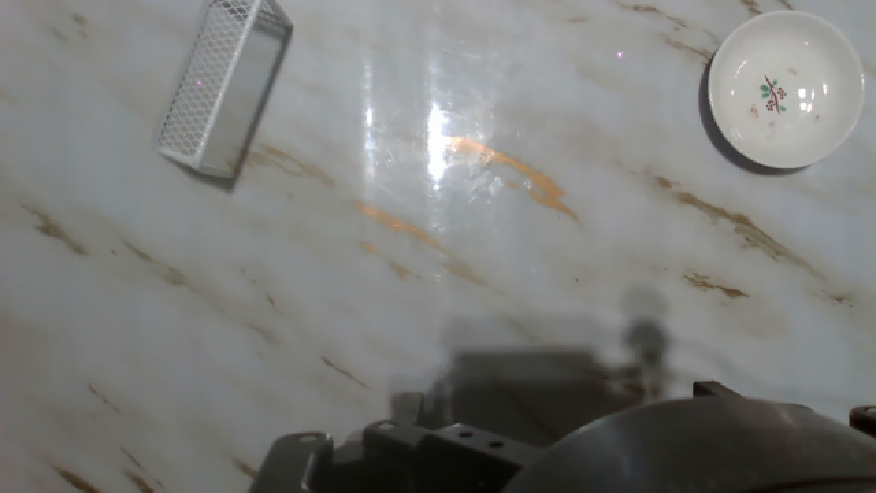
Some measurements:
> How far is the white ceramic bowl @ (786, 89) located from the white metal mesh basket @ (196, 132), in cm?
38.2
